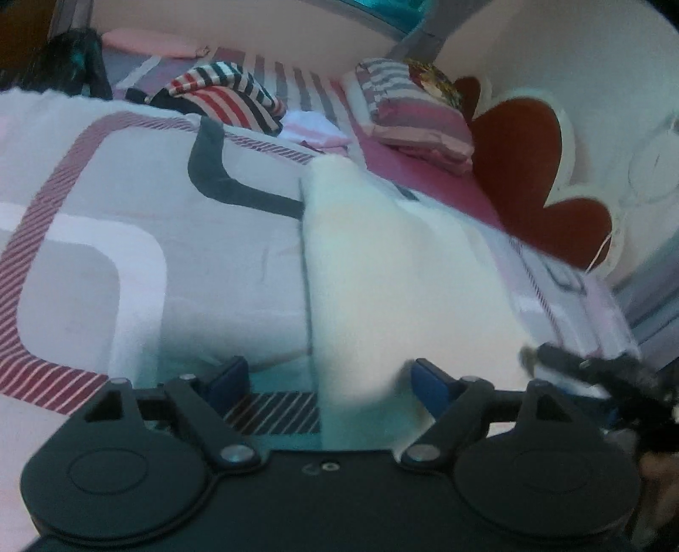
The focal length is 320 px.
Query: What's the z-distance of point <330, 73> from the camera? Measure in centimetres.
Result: I'd say 146.0 centimetres.
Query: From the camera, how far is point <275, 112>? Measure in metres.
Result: Looks like 0.685 metres.
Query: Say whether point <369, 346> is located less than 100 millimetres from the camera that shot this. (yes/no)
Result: No
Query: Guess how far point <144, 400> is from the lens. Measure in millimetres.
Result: 85 millimetres.
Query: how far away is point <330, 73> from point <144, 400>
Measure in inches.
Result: It comes to 72.5 inches.
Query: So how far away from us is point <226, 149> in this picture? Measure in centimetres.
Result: Maybe 24.1 centimetres.
